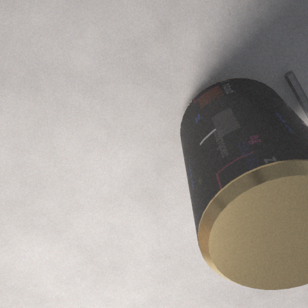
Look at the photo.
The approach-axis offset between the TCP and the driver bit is 14.3cm.
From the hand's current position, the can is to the right.
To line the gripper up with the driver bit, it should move 9.4cm right and 0.6cm up.
